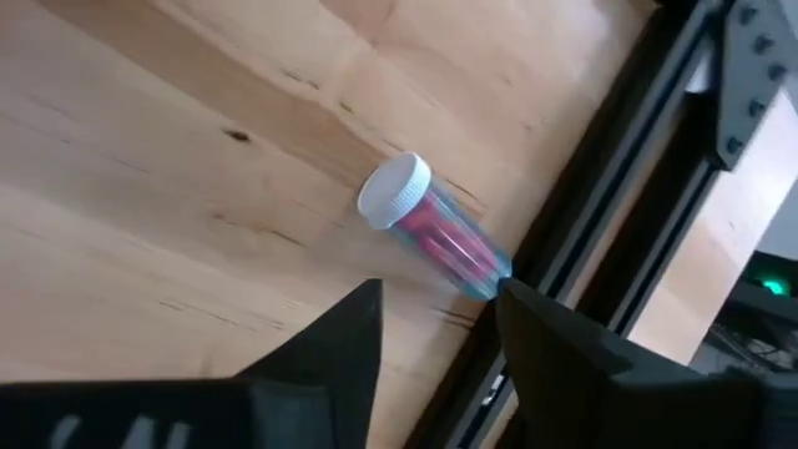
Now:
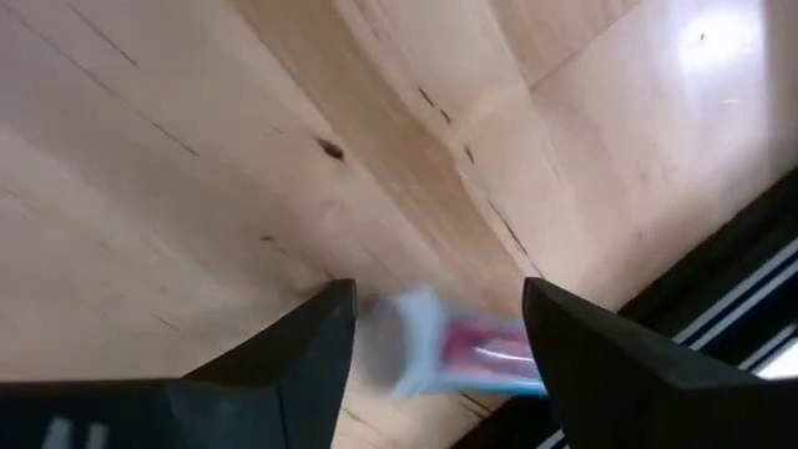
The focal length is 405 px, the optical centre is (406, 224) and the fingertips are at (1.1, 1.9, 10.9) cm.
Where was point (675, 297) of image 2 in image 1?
[585, 168]
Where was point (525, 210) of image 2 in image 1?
[418, 136]
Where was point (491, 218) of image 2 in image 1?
[388, 150]
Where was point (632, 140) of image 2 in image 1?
[478, 53]
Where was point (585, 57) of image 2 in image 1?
[403, 6]
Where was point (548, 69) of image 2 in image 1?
[377, 24]
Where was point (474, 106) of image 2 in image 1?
[332, 70]
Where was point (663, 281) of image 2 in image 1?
[574, 159]
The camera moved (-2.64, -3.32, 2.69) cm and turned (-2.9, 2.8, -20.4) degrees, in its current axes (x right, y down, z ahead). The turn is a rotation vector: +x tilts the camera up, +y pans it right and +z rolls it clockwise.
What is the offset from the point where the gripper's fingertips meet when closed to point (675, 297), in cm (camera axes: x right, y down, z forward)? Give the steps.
In image 1: (585, 168)
Lens distortion: small
Without the rotation = (585, 168) rotated by (2.9, -2.8, 20.4) degrees = (575, 210)
Parallax in x = 575 - 675 = -100 px
Pixels from centre = 575 - 406 = 169 px
Depth = (focal length * move right - pixels from centre * move ahead) / parallax = (405 * (-2.64) - 169 * 2.69) / (-100) = (-1069.2 - 454.61) / (-100) = -1523.81 / (-100) = 15.2 cm
Right of the camera = (x - centre x) * depth / focal length = (675 - 406) * 15.2 / 405 = 10.1 cm
Down from the camera = (y - centre y) * depth / focal length = (297 - 224) * 15.2 / 405 = 2.7 cm
Offset = (right, down, depth) - fingertips = (10.1, 2.7, 15.2) - (1.1, 1.9, 10.9) = (9.0, 0.8, 4.3) cm
Between the fingers? no
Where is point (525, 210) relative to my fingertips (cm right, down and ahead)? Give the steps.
In image 1: (418, 136)
Lens distortion: small
Without the rotation = (418, 136) rotated by (2.9, -2.8, 20.4) degrees = (432, 121)
Parallax in x = 432 - 525 = -93 px
Pixels from centre = 432 - 406 = 26 px
Depth = (focal length * move right - pixels from centre * move ahead) / parallax = (405 * (-2.64) - 26 * 2.69) / (-93) = (-1069.2 - 69.94) / (-93) = -1139.14 / (-93) = 12.2 cm
Right of the camera = (x - centre x) * depth / focal length = (525 - 406) * 12.2 / 405 = 3.6 cm
Down from the camera = (y - centre y) * depth / focal length = (210 - 224) * 12.2 / 405 = -0.4 cm
Offset = (right, down, depth) - fingertips = (3.6, -0.4, 12.2) - (1.1, 1.9, 10.9) = (2.5, -2.3, 1.3) cm
Between the fingers? no
